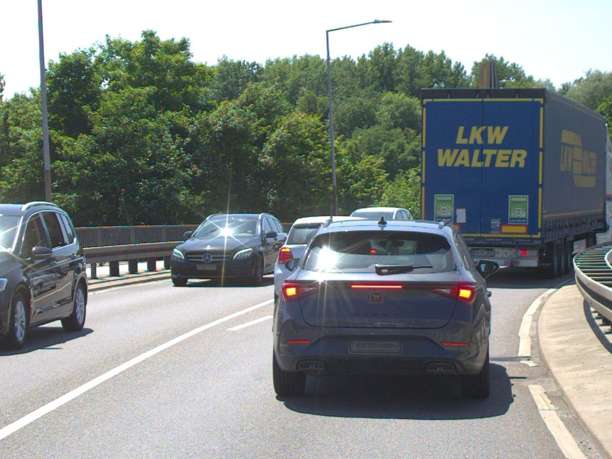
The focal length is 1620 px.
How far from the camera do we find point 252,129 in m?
61.8

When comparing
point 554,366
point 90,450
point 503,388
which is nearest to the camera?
point 90,450

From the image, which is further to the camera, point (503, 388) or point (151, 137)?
point (151, 137)

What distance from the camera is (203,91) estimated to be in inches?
2643

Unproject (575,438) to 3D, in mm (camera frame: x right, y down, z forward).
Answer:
(1803, 1392, 10912)

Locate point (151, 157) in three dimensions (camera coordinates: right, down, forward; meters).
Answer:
(-5.73, -2.66, 60.05)

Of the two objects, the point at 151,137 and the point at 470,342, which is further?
the point at 151,137

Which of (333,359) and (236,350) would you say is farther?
(236,350)

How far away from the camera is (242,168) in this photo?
61700 mm

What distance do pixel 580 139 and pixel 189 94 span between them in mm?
34105

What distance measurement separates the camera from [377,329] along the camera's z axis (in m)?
11.9

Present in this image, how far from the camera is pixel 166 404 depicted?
1295cm

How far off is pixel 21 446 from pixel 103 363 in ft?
19.2

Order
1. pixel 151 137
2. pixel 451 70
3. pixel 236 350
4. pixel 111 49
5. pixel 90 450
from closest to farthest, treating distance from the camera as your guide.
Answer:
pixel 90 450 < pixel 236 350 < pixel 451 70 < pixel 151 137 < pixel 111 49

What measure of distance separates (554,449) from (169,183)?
50.6 meters

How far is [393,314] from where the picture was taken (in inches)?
472

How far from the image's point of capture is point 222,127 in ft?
204

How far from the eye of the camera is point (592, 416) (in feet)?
38.4

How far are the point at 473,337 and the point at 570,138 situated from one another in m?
23.4

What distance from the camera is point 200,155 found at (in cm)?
6215

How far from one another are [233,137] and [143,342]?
4320 centimetres

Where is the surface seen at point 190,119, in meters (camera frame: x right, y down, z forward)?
(-4.32, -4.11, 60.64)

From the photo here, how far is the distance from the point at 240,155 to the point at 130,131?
4847 millimetres
